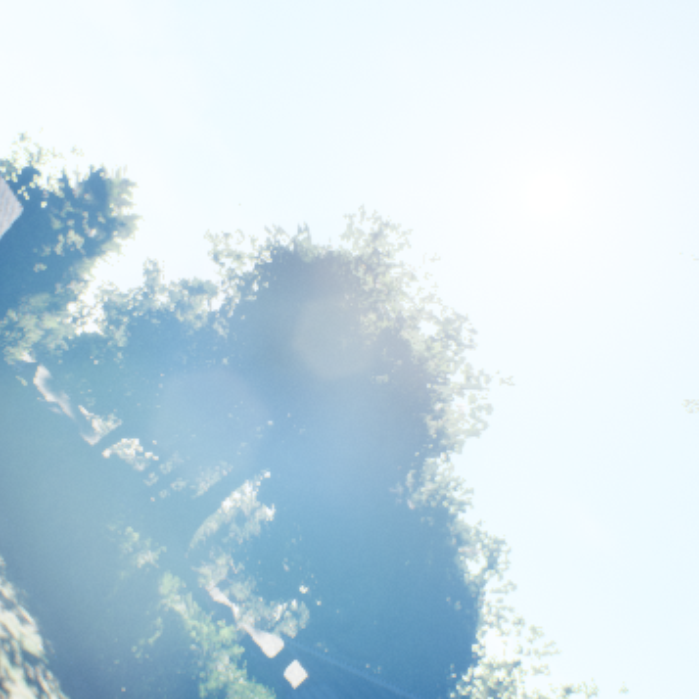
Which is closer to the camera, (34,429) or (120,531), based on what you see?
(120,531)

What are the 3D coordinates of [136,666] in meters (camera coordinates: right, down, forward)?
(-4.00, 5.91, 11.05)

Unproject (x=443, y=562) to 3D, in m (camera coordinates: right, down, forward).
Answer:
(6.93, 16.48, 48.59)

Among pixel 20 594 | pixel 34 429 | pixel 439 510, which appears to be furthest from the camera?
pixel 439 510

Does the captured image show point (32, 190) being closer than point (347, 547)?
No

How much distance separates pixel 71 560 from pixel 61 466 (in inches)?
150

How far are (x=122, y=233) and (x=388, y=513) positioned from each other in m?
42.3

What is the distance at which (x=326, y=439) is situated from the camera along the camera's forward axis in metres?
54.1

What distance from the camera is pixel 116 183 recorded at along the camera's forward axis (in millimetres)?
63277

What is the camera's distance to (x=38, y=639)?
10.0m

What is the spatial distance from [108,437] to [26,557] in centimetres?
6521

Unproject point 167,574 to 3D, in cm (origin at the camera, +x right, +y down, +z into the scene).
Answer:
(-383, 470, 1252)

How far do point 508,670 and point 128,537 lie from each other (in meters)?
56.1

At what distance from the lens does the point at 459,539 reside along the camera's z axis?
4905cm

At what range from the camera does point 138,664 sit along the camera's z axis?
36.5 ft

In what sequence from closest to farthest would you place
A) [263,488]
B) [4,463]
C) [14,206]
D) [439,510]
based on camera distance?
1. [4,463]
2. [14,206]
3. [439,510]
4. [263,488]

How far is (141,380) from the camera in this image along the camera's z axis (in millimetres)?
71750

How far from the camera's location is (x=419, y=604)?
51.6 metres

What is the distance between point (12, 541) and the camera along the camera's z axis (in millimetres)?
13645

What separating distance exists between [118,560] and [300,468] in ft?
124

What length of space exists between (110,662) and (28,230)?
2311 inches

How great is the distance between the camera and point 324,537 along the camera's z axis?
53696 mm

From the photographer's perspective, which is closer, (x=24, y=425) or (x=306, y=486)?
(x=24, y=425)
